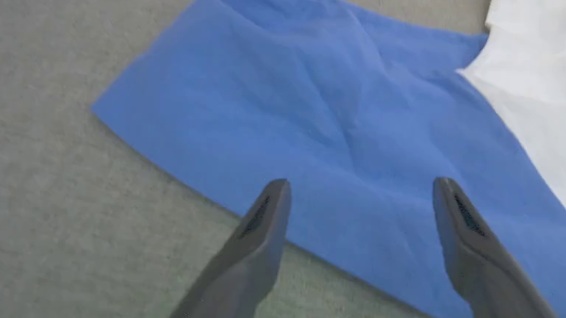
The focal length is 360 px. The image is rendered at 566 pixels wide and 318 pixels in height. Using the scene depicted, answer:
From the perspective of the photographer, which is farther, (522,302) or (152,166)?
(152,166)

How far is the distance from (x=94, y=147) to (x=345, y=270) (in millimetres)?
109

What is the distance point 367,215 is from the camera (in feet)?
0.476

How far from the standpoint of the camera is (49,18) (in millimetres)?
191

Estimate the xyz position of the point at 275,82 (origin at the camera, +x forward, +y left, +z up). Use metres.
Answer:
(0.167, 0.003, 0.035)

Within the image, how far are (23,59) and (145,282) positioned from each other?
11.7 centimetres

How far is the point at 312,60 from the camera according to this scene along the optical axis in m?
0.164

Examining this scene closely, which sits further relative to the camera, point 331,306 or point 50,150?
point 50,150

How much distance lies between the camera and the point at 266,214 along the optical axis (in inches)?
3.87

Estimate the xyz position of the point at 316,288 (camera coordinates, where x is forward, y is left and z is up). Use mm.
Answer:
(133, -12, -48)

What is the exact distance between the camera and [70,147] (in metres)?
0.154

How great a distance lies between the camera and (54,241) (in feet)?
0.441

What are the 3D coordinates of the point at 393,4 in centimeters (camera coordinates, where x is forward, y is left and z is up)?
(24.0, -7.5, 10.6)

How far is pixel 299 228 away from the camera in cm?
14.2

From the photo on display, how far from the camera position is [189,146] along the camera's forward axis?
157mm

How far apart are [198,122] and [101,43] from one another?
0.065m

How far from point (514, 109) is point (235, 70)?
15.0 centimetres

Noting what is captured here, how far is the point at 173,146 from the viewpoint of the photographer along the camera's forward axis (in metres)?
0.157

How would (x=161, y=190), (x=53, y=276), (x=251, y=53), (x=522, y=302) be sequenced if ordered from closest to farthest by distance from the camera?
1. (x=522, y=302)
2. (x=53, y=276)
3. (x=161, y=190)
4. (x=251, y=53)

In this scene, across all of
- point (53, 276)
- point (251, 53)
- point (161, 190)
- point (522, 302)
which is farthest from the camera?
point (251, 53)

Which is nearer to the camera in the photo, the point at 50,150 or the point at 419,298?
the point at 419,298

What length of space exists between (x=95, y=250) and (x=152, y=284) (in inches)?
0.90

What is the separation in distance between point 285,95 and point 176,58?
0.052 meters
